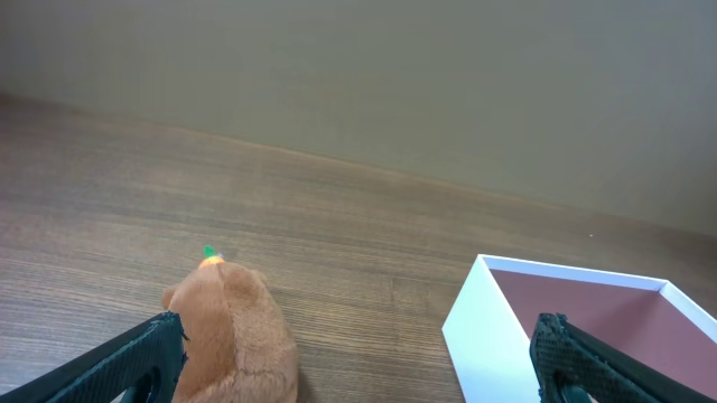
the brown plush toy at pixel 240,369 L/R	Left.
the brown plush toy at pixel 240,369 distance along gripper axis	2.4 inches.
